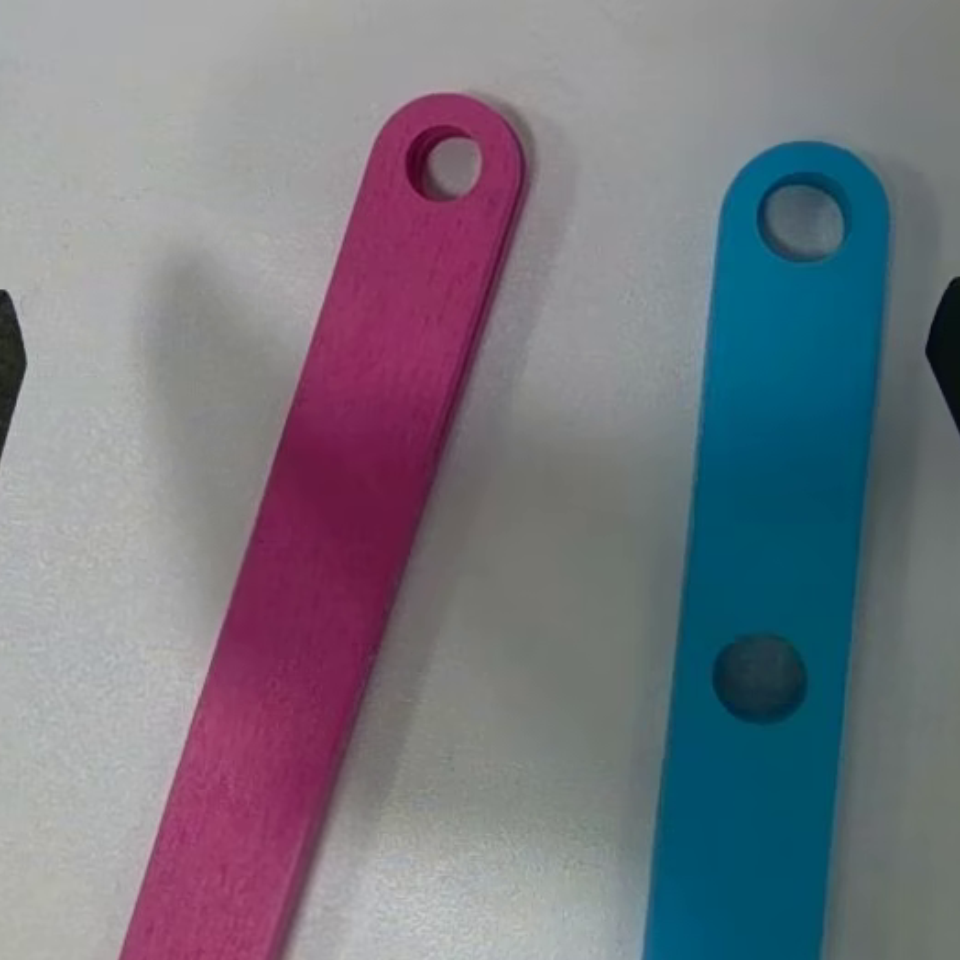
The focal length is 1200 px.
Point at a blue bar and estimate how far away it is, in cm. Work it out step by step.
Position in the image: (772, 493)
Endpoints: (684, 568), (859, 585)
Span in the image = sqrt((859 - 684)^2 + (585 - 568)^2) = 176 px
Real span ≈ 1.8 cm
Depth = focal length * real span / span in the image = 1200 * 1.8 / 176 = 12.3 cm
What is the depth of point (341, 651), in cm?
14.1
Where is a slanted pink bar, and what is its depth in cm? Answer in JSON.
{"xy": [341, 510], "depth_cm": 14.2}
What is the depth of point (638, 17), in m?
0.143
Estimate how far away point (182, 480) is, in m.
0.153
